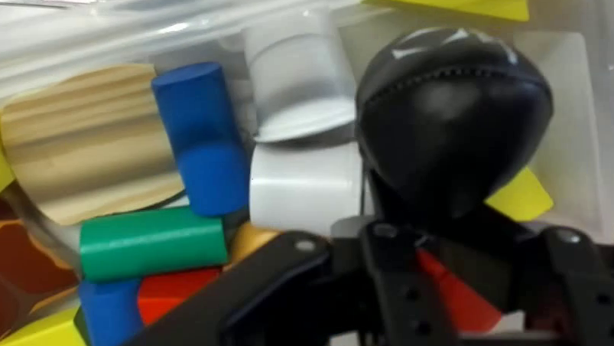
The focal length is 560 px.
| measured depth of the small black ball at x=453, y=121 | 12.8 cm. |
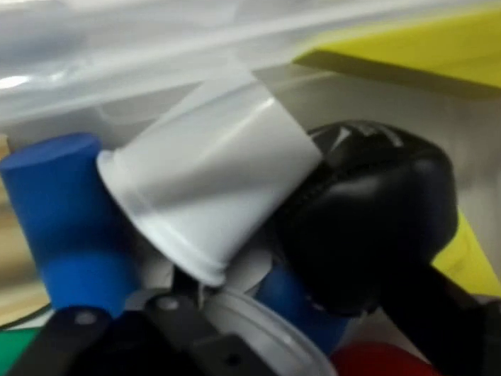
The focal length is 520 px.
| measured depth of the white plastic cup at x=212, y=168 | 13.2 cm. |
